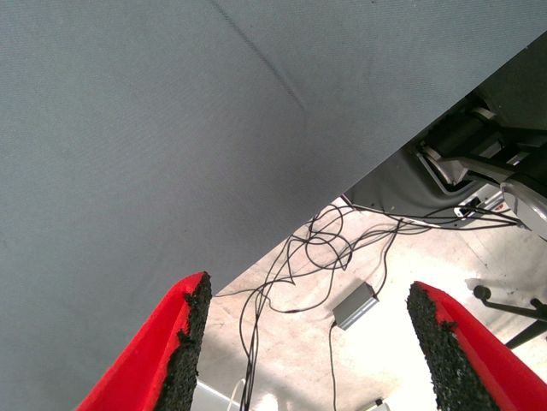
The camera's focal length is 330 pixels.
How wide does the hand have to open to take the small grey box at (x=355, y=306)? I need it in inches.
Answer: about 4 inches
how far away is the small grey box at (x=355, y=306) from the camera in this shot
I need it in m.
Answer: about 1.44 meters
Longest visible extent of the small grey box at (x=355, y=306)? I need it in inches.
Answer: about 9 inches
